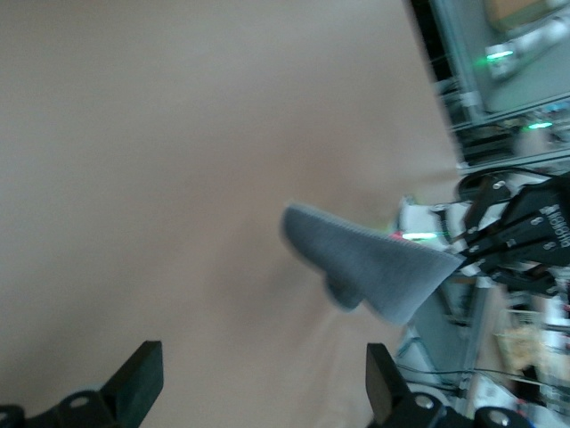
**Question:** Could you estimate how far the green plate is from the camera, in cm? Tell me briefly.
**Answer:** I don't see any green plate in this image.

**Question:** towel visible? Return a boolean.
**Answer:** true

